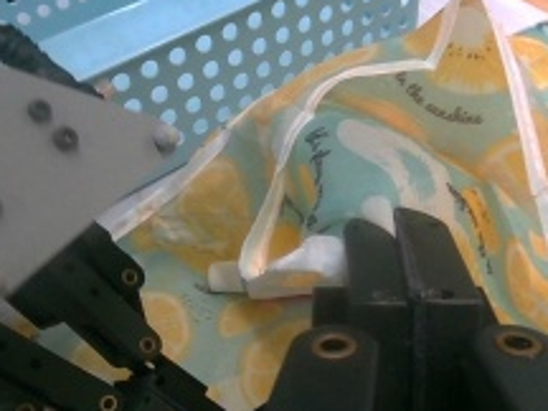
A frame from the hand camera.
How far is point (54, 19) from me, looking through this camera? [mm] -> 439 mm or so.
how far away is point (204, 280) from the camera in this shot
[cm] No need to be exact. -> 27 cm.
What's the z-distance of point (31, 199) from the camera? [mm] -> Around 125 mm.
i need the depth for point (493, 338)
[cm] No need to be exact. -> About 7 cm.
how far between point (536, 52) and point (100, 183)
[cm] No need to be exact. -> roughly 31 cm
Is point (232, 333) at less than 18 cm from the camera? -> No.
